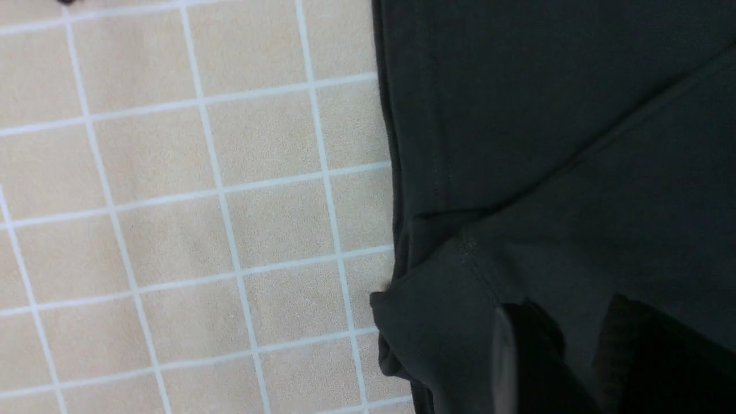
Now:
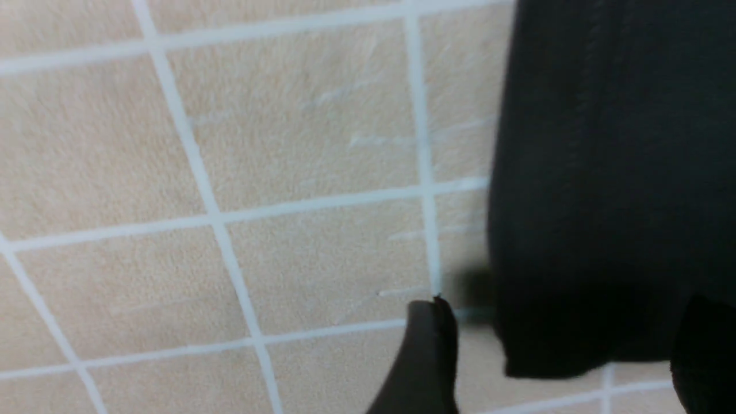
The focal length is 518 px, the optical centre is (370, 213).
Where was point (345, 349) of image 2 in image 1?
out of view
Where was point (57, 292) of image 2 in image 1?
out of view
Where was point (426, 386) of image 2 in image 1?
on the gripper
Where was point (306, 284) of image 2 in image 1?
out of view
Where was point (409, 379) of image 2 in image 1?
on the gripper
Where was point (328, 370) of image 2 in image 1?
out of view
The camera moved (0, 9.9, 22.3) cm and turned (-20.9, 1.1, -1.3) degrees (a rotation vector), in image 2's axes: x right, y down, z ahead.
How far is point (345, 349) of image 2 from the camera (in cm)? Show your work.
Same point in image 1: out of view, so can't triangulate
Depth ≈ 14.2 cm
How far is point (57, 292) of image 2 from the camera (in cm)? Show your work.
Same point in image 1: out of view, so can't triangulate
Depth ≈ 12.6 cm
